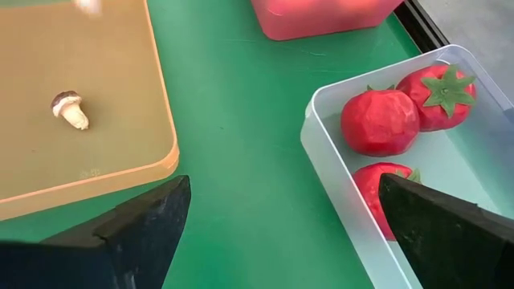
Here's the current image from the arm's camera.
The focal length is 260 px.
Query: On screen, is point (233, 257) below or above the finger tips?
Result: below
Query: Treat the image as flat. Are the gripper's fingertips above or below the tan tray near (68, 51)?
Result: below
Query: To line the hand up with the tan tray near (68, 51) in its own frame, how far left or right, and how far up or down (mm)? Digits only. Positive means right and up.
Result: (-213, 51)
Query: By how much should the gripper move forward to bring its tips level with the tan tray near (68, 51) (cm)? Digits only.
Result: 19.9
